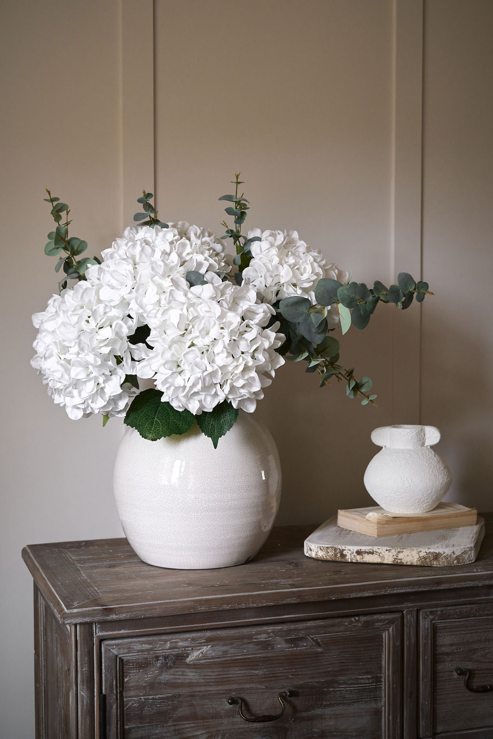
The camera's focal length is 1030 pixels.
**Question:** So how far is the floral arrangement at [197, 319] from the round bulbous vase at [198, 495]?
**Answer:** 0.27 m.

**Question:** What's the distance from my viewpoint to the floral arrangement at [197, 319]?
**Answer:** 1.45 m.

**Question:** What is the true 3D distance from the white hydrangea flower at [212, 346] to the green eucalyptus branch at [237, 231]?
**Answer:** 0.33 m.

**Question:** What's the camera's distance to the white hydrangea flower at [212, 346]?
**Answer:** 1.45 m.

